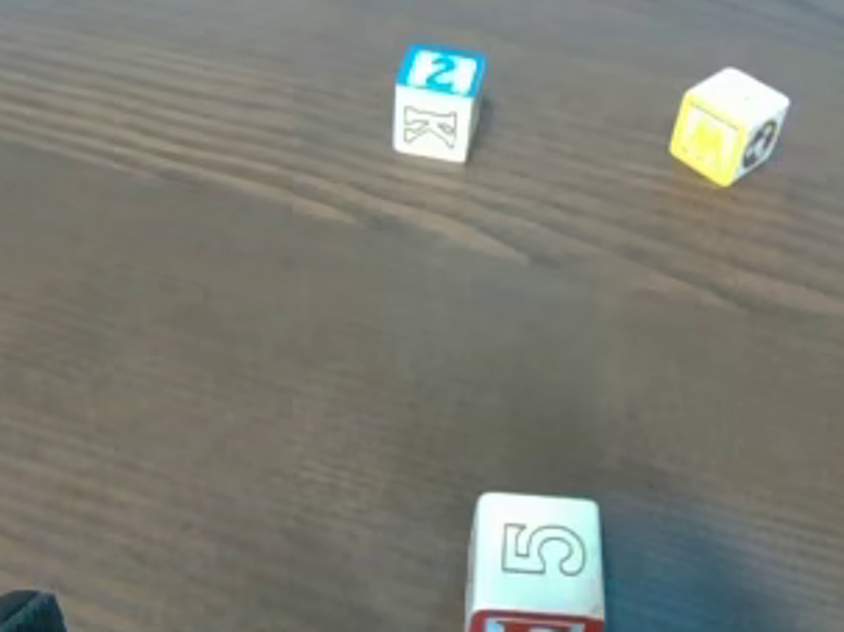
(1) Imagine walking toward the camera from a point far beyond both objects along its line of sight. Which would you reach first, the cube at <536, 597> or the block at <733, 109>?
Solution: The block.
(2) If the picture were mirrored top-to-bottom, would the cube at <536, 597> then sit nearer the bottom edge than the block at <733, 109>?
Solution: No.
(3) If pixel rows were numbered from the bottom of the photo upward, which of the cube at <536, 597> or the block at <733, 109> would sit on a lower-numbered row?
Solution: The cube.
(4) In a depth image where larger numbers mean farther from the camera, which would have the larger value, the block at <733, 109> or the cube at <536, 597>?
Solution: The block.
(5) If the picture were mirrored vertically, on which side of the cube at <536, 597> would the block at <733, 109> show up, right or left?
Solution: Right.
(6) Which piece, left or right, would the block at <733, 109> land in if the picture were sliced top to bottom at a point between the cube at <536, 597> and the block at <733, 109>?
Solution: Right.
